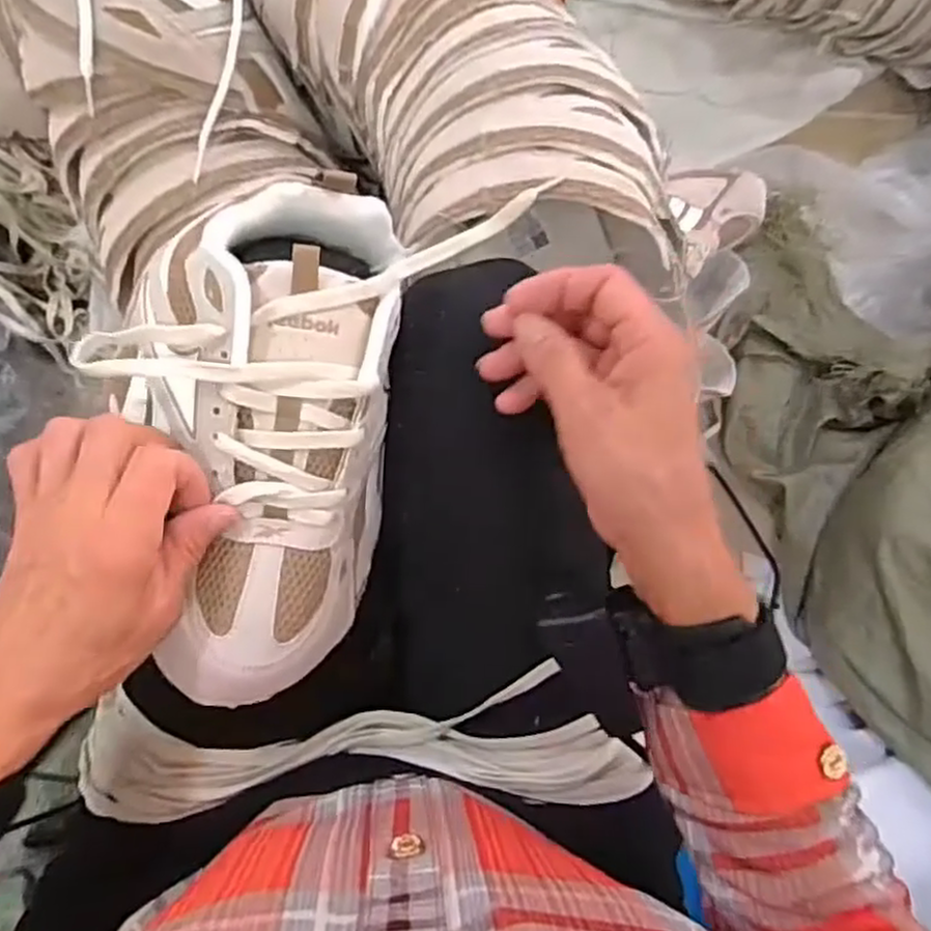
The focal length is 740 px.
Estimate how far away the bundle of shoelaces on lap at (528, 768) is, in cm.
38.2
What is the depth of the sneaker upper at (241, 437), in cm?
34.8
